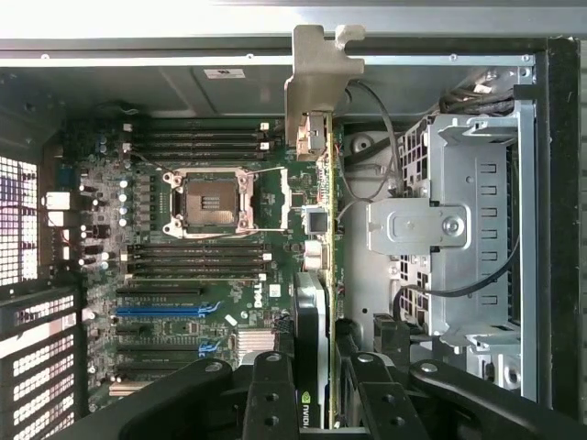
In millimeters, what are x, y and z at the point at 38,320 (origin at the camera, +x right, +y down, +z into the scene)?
(-230, 87, 324)

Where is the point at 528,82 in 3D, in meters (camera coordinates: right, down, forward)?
(0.164, -0.099, 0.248)

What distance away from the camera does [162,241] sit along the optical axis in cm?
38.8

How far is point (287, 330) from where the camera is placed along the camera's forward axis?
140 millimetres

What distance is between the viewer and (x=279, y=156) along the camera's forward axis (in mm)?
390

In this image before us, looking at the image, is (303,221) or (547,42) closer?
(547,42)

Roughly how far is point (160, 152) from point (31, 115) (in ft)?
0.384

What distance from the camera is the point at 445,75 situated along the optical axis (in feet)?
0.916

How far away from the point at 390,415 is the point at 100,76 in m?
0.317

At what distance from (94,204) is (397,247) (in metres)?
0.315

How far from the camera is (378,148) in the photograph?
15.99 inches

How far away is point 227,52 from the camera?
0.243 m

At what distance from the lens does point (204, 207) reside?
1.271 ft

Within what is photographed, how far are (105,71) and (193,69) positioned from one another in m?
0.067

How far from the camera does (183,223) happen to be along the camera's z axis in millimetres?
386

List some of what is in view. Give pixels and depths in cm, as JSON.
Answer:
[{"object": "gpu", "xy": [312, 316], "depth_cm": 13.1}, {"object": "metal drive cage", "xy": [467, 230], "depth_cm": 31.3}, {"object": "green motherboard", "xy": [203, 248], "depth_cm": 38.7}, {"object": "empty processor socket", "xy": [210, 200], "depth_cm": 38.7}]

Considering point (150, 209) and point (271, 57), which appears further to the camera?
point (150, 209)

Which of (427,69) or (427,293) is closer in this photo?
(427,69)
